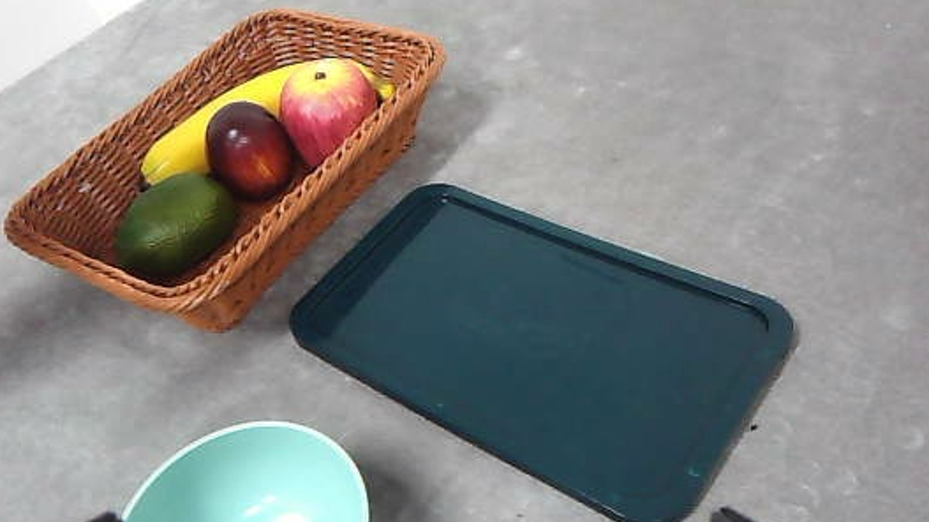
Nudging the avocado so it sits nearer the image's vertical centre line means moving it which way, right or left? -> Right
If you resized a life-size image of the dark tray at [603, 365] to match the actual dimensions of the avocado, would you be enlarging it? -> No
If air were blown at the avocado from the outside inward toward the photo's middle, which way would the avocado be pushed, left or right? -> Right
Is it a mistake to think the dark tray at [603, 365] is smaller in real life than the avocado? -> Yes
